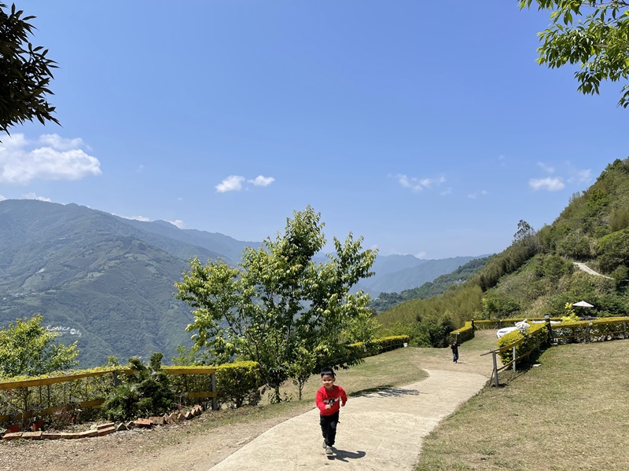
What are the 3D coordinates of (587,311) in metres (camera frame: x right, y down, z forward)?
(24.27, 6.74, 32.78)

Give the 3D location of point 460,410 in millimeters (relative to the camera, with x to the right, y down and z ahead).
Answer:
(3850, 4639, 9742)

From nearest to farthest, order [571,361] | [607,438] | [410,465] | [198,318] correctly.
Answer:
[410,465] → [607,438] → [198,318] → [571,361]

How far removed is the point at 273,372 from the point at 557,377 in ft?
32.4

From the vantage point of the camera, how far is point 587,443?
21.4 feet

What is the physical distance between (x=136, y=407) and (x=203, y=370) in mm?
1910

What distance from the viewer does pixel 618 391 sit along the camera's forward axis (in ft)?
34.2

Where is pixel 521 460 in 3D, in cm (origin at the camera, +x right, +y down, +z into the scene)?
(327, 355, 582)

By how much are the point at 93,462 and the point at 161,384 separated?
297 cm

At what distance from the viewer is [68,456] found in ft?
21.1

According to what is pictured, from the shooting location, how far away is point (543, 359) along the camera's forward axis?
15.9m

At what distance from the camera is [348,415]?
8.59m

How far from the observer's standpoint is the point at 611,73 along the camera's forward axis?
19.4 ft

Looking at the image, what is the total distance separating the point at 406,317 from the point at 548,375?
144ft

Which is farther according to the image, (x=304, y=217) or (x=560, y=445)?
(x=304, y=217)

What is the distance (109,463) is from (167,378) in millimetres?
3273

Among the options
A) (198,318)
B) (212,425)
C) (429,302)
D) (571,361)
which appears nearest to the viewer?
(212,425)

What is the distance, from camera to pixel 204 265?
13914 mm

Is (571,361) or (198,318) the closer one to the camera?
(198,318)

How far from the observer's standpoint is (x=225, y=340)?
1277 cm

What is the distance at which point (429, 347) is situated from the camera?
1315 inches

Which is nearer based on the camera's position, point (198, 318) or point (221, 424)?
point (221, 424)

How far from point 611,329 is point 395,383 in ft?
46.9
